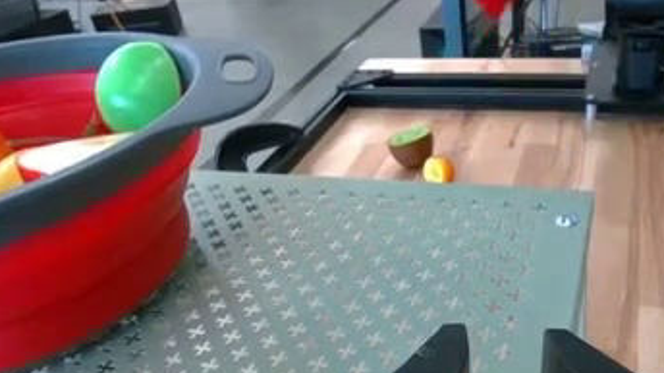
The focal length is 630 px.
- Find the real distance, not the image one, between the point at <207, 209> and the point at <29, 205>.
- Roughly 14.3 centimetres.
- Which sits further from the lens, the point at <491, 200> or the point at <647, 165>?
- The point at <647, 165>.
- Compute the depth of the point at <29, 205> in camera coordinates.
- Roughly 19.6 centimetres.
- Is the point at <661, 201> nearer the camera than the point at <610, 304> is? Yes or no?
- No.
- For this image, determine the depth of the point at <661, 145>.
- Roughly 61.5 centimetres.
